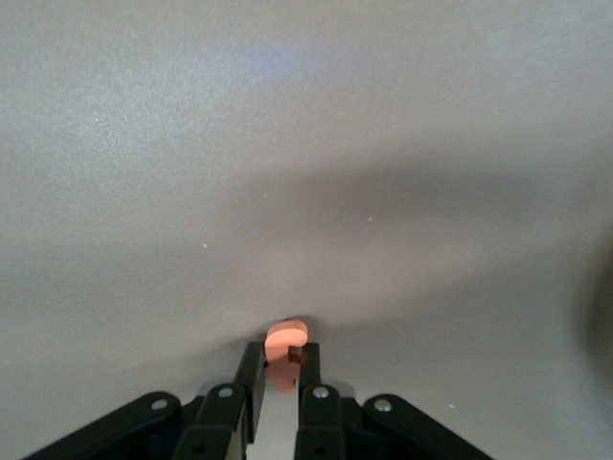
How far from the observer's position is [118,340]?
168 mm

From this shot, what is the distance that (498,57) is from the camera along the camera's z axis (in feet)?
0.462

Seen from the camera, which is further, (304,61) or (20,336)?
(20,336)

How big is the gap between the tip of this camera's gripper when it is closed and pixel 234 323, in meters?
0.029

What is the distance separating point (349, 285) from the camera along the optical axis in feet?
0.529

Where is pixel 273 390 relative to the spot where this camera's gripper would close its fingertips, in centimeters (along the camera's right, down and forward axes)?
(-0.6, 1.5, 0.9)

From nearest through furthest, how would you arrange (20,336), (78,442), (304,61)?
(78,442)
(304,61)
(20,336)

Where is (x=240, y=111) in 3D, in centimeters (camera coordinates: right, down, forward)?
(-2.7, -4.7, 14.6)

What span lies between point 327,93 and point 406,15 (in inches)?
1.60

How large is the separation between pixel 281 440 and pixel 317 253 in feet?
0.315

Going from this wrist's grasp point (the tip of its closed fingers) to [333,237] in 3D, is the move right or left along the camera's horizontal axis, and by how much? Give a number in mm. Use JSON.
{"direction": "right", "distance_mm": 21}

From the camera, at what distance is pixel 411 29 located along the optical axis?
0.139 metres

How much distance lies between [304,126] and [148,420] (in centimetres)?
11.3

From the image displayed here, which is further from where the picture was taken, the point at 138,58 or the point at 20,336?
the point at 20,336

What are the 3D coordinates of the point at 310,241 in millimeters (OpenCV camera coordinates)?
(1, 4, 157)

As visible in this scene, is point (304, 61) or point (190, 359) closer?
point (304, 61)

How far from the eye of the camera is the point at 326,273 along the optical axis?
16.0cm

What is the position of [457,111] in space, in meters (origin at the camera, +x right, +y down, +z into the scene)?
(0.059, -0.047, 0.145)

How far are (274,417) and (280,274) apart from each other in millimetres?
72

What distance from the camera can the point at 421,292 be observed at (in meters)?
0.162

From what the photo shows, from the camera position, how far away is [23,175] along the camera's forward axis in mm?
153

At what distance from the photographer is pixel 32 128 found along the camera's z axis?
149mm

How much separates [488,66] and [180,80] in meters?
0.120

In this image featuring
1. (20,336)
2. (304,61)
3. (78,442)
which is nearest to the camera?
(78,442)

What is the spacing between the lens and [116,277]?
0.162 metres

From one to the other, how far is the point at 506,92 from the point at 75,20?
0.552 feet

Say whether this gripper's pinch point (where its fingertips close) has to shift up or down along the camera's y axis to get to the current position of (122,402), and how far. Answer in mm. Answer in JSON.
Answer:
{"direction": "down", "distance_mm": 22}
